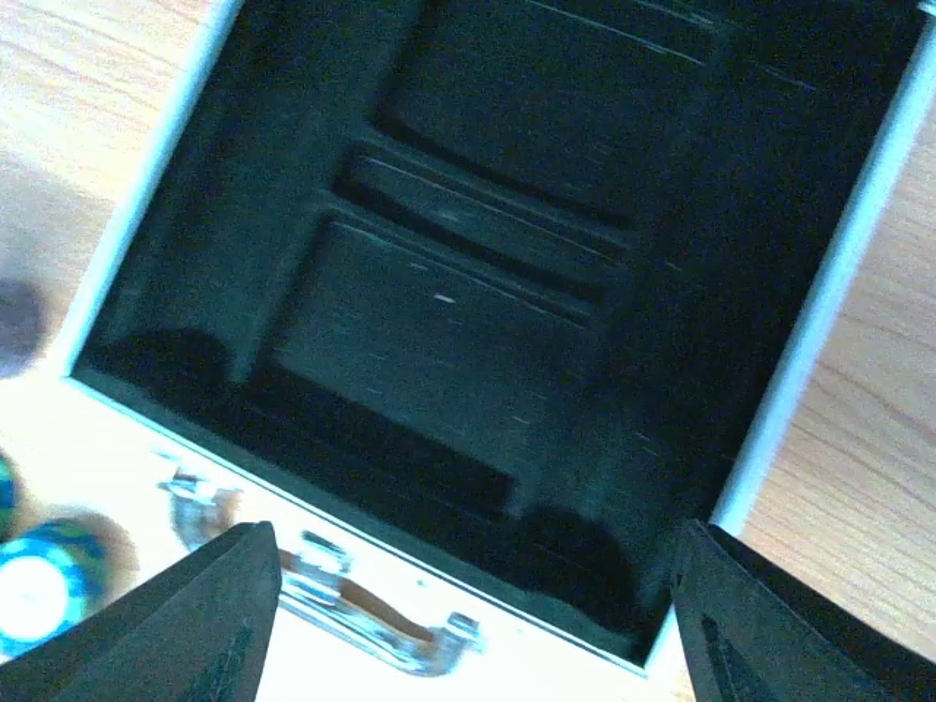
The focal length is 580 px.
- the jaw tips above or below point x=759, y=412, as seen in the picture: Below.
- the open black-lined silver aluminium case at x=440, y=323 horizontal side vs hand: Left.
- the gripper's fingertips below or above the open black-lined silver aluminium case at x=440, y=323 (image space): Below.
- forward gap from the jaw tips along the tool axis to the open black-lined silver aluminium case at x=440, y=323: 10.6 centimeters.
